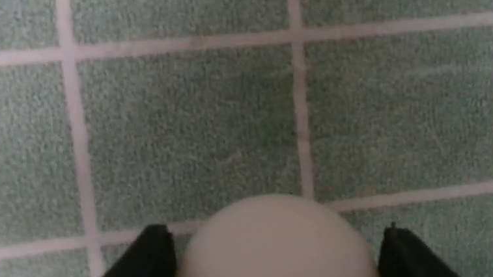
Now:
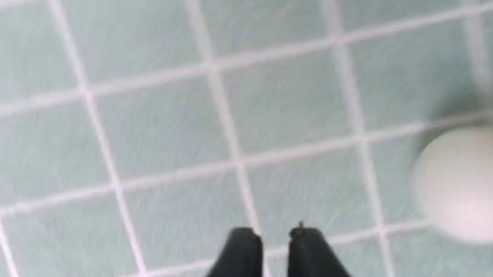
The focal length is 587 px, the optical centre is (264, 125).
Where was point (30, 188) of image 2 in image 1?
out of view
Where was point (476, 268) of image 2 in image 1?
out of view
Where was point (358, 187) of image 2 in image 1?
out of view
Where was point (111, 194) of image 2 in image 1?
out of view
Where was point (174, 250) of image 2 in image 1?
out of view
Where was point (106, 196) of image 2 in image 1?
out of view
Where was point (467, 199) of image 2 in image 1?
out of view
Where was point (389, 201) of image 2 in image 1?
out of view
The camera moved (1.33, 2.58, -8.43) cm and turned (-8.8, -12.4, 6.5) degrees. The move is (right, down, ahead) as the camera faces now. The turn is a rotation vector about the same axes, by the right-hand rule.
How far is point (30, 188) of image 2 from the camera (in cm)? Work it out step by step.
In image 1: out of view, so can't triangulate
Depth by eye ≈ 22.3 cm
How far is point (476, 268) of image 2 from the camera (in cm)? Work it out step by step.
In image 1: out of view, so can't triangulate
Depth by eye ≈ 22.9 cm
